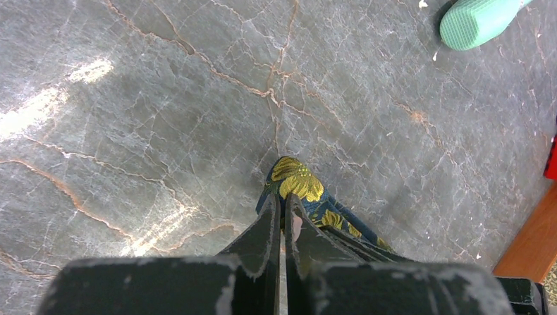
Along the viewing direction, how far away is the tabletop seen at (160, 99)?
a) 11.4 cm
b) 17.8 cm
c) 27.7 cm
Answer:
b) 17.8 cm
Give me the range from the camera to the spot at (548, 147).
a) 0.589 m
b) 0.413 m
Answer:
b) 0.413 m
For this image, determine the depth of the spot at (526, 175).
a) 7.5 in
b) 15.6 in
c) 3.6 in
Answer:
b) 15.6 in
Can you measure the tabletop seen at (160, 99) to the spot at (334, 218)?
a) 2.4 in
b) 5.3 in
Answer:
b) 5.3 in
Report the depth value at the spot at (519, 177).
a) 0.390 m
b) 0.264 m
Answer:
a) 0.390 m
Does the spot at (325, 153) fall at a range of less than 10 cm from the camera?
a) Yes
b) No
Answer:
b) No
